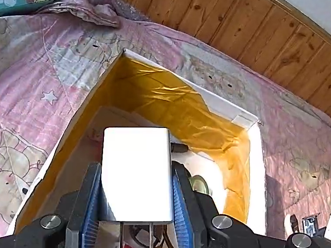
The white plug adapter at 136,175 — how wide is it in reality? No need to be exact. Write numbers in words.
=> thirty millimetres
From the camera, how far is the white plug adapter at 136,175? No need to be exact. Write numbers in words.
=> one hundred nine millimetres
